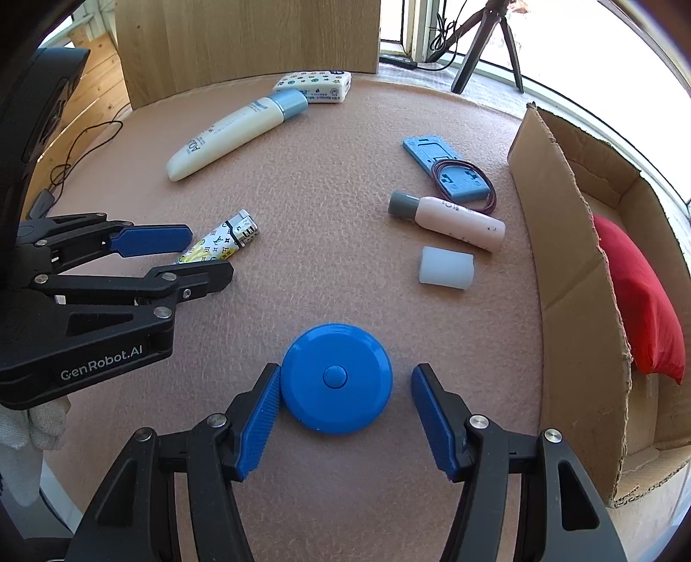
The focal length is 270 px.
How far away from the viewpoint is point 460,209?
0.135 m

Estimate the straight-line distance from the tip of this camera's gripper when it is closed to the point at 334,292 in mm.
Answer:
42

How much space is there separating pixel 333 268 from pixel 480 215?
0.091 meters

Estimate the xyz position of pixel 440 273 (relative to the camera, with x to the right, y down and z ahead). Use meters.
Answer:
(0.048, -0.013, 0.130)

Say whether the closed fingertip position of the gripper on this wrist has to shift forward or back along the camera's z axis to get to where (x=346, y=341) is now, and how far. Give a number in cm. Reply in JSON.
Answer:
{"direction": "back", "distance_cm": 2.0}

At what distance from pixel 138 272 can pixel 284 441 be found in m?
0.155

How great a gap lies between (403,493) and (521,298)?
0.406 feet

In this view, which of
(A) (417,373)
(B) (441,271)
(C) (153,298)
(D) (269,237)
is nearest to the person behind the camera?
(C) (153,298)

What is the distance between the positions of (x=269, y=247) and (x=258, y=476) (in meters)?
0.125

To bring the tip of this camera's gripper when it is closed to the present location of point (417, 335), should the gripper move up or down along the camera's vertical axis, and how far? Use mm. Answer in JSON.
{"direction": "up", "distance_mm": 19}

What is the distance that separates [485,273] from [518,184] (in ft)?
0.304

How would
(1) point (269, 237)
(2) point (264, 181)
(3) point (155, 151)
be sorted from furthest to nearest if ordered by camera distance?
(3) point (155, 151), (2) point (264, 181), (1) point (269, 237)

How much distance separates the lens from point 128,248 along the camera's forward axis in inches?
4.48

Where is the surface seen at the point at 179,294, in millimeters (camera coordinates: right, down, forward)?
(-78, -3, 106)

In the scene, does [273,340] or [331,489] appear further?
[273,340]

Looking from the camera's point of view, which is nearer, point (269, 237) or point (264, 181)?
point (269, 237)

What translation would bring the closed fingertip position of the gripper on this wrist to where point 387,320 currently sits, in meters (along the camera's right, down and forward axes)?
(0.019, -0.026, 0.002)

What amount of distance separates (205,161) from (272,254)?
4.72 inches

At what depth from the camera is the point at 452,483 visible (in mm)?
97

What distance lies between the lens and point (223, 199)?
0.559 ft

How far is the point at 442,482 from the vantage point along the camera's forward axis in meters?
0.098

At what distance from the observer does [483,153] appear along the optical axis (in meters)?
0.187

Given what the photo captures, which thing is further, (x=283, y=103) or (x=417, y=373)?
(x=283, y=103)

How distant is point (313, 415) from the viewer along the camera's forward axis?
3.99 inches

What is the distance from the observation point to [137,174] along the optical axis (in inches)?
7.98

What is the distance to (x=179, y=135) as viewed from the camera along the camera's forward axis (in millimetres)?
226

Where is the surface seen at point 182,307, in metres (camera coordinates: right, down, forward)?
(-0.098, 0.004, 0.138)
